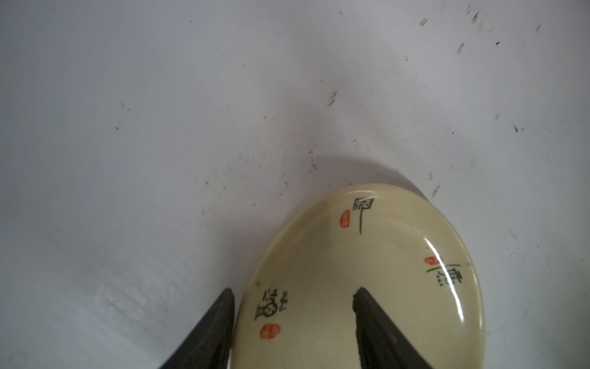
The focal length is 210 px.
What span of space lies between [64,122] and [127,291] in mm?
75

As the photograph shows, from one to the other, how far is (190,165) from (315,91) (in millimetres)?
83

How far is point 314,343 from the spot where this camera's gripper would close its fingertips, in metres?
0.040

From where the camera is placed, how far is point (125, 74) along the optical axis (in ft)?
0.330

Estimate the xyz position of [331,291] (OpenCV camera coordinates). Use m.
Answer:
(0.022, 0.059, 0.117)

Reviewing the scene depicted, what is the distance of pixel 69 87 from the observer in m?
0.093

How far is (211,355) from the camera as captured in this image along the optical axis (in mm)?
69

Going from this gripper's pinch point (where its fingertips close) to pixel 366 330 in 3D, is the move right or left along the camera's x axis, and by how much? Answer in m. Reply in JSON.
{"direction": "right", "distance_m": 0.029}

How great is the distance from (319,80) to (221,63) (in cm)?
5.8

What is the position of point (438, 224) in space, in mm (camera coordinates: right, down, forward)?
(91, 26, 130)

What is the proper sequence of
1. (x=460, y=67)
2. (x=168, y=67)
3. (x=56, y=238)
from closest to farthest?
1. (x=56, y=238)
2. (x=168, y=67)
3. (x=460, y=67)

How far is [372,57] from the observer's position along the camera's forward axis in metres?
0.143

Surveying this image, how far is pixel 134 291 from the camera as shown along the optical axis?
0.305 feet

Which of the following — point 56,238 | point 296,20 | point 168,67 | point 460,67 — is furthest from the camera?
point 460,67

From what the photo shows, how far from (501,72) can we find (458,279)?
17.5 cm

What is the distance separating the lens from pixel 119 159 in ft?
0.315

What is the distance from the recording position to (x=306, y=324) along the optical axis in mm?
113

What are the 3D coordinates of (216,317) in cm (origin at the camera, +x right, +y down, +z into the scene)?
(-2.7, 4.6, 7.4)

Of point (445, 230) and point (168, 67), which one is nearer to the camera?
point (168, 67)

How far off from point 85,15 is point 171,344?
0.491 ft

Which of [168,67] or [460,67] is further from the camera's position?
[460,67]

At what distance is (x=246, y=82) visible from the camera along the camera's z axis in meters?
0.117

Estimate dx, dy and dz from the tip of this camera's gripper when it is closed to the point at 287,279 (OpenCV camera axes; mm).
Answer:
(-2, -2, 15)

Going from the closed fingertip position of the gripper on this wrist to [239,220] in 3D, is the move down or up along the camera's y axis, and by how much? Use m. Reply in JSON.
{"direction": "up", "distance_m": 0.031}

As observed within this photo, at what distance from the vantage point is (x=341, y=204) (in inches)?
4.52

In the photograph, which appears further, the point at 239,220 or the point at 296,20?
the point at 296,20

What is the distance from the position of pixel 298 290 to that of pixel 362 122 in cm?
10.3
